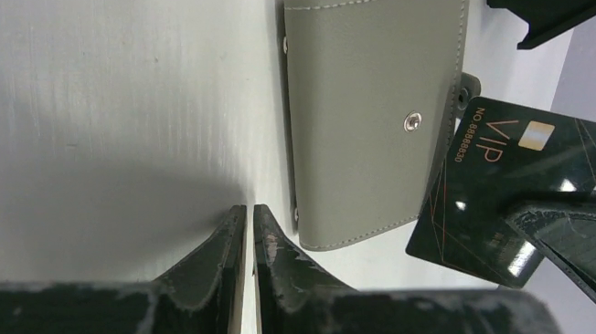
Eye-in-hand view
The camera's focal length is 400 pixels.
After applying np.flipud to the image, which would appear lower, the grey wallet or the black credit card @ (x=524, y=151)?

the grey wallet

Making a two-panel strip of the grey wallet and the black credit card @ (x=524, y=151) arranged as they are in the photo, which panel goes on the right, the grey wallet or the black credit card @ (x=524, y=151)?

the black credit card

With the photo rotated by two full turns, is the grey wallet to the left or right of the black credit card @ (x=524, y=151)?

left

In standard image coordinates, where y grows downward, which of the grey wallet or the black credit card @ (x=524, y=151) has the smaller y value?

the grey wallet

